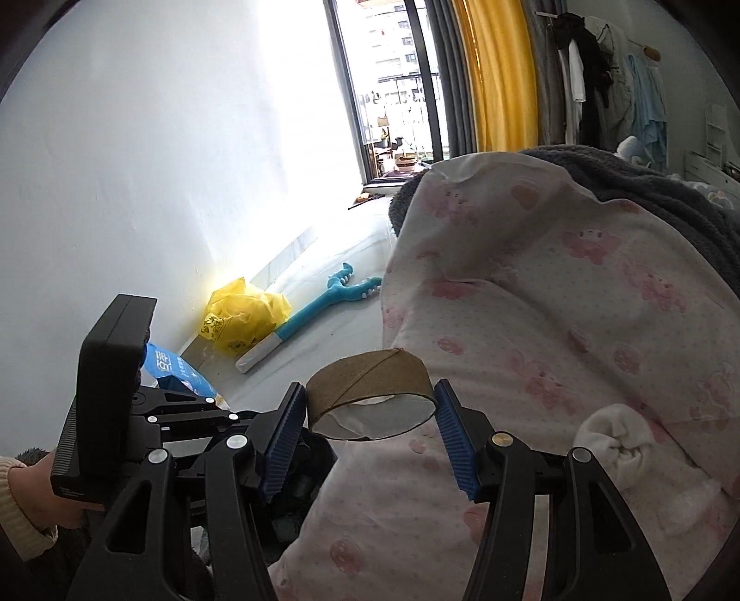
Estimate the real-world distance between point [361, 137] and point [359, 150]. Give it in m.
around 0.109m
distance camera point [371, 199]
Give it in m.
around 2.068m
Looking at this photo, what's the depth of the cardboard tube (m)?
around 0.100m
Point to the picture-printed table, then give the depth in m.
not in frame
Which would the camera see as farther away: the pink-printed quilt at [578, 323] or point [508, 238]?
point [508, 238]
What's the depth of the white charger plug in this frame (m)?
not in the image
